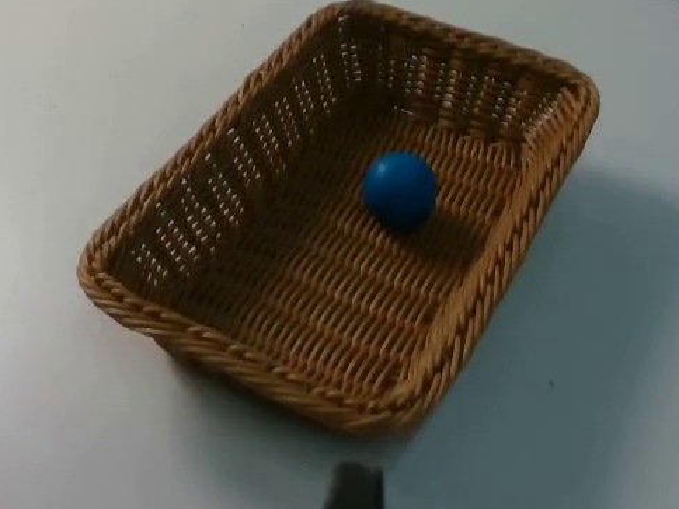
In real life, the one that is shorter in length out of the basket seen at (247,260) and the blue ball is the blue ball.
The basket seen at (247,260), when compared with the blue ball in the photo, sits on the left.
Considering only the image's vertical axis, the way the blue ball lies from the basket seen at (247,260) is up.
